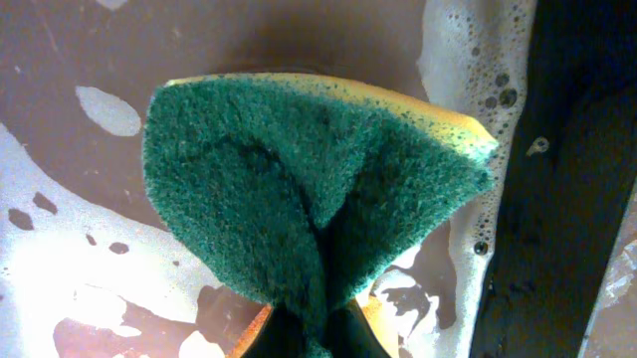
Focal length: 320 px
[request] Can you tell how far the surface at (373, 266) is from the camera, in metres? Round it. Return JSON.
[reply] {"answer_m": 0.07}
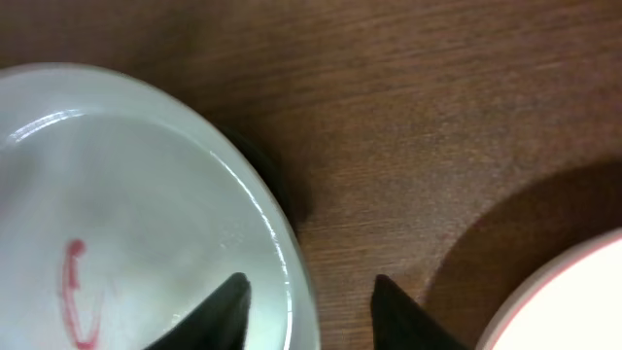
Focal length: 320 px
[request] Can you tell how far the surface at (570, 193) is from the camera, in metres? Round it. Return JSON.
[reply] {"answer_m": 0.13}
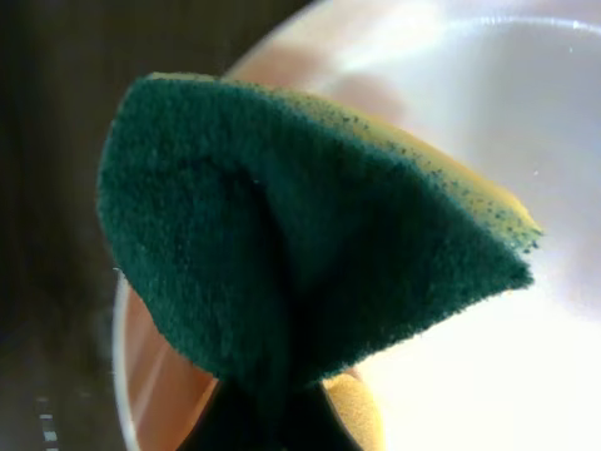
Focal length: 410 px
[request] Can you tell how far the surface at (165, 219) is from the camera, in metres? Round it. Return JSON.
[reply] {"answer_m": 0.07}
